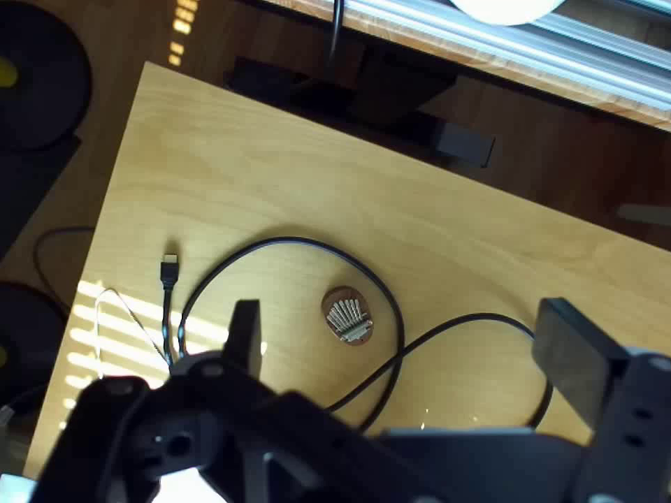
the small brown thumb piano at pixel column 348, row 316 depth (from camera) = 0.569m.
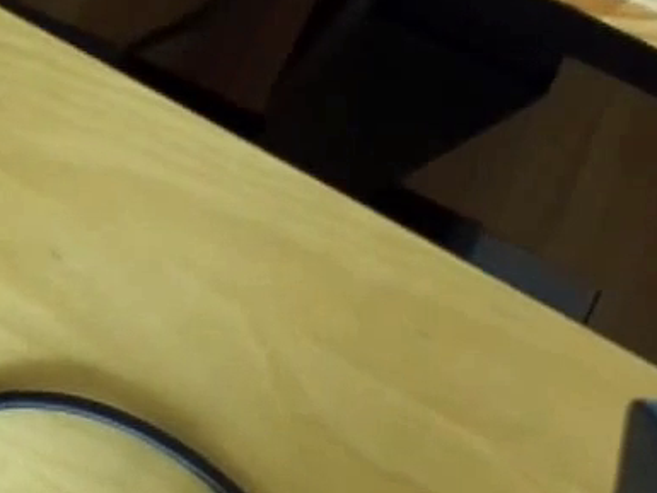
pixel column 465, row 379 depth (from camera) = 0.531m.
